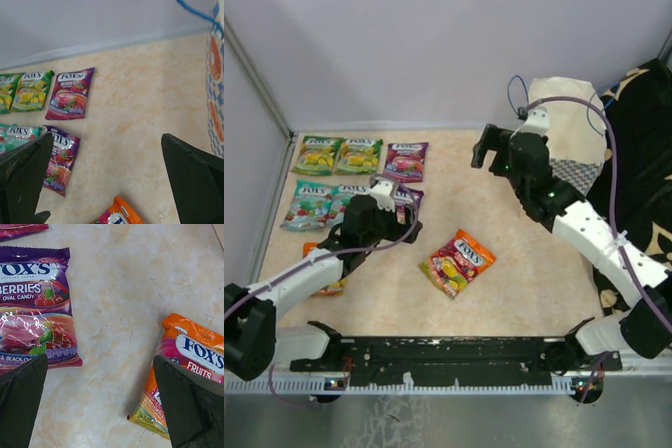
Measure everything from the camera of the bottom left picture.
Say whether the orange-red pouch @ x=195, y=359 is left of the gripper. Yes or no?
no

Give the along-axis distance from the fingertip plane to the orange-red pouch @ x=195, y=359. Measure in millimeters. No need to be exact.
58 millimetres

